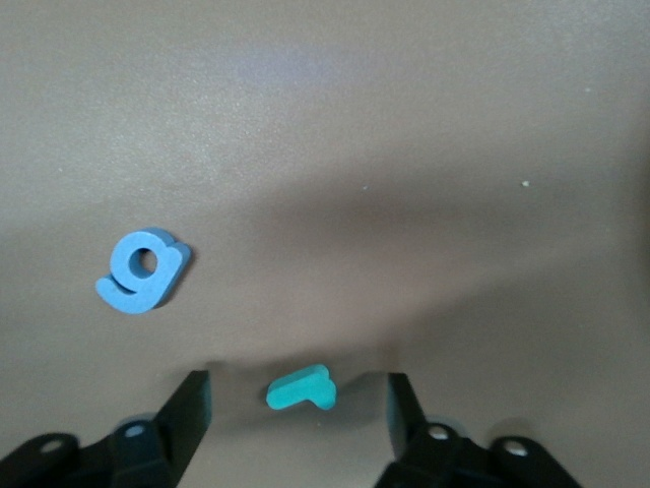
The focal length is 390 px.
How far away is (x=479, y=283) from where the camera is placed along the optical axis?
15.4 centimetres

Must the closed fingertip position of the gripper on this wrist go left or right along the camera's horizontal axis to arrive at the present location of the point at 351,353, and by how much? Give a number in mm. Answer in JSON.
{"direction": "right", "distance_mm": 21}

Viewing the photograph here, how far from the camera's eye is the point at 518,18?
13.8 cm

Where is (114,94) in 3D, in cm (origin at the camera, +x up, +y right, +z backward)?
(5.6, -7.8, -14.3)

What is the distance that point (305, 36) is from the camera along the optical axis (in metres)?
0.139

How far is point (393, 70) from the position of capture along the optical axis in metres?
0.141

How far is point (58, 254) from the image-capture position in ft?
0.502

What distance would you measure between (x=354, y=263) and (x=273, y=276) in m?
0.032

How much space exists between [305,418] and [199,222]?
9.2 centimetres

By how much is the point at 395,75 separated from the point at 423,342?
102 millimetres

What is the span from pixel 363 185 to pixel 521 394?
10.9 centimetres

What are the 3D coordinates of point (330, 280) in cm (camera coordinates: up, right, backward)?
(-1.3, 0.1, -15.4)

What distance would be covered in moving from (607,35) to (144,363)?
21.5cm

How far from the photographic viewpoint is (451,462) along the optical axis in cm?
9.9

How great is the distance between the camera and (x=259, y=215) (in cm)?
15.0

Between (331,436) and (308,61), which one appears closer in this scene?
(308,61)

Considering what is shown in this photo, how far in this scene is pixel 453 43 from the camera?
139 millimetres

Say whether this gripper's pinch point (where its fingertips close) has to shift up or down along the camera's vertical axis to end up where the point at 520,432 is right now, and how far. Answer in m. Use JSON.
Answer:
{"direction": "down", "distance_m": 0.019}

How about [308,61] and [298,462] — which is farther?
[298,462]

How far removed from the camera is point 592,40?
13.9cm

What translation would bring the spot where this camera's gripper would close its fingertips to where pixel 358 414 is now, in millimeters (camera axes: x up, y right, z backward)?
(-11, 24, 0)

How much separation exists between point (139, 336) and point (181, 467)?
0.057 m

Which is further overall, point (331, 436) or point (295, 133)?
point (331, 436)

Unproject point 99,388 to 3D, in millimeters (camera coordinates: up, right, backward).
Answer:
(-60, -95, -163)

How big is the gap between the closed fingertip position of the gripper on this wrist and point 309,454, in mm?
30
